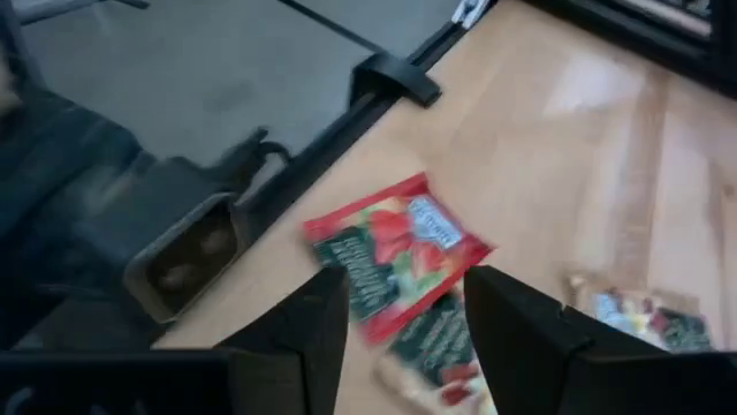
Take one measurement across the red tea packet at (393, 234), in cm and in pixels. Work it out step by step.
Actual size ≈ 6.1 cm
Edge pixels: (371, 196), (433, 301)
Size in pixels = √((433 − 371)² + (301 − 196)²) = 122 px
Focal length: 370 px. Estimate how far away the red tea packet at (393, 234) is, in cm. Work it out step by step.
Distance from the camera = focal length × actual size ÷ size in pixels = 370 × 6.1 ÷ 122 = 18.5 cm
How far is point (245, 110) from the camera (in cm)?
131.6
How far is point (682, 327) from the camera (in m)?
0.188
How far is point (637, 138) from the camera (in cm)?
29.3
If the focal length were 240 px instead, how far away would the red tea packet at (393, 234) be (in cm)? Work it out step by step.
Distance from the camera = focal length × actual size ÷ size in pixels = 240 × 6.1 ÷ 122 = 12.0 cm
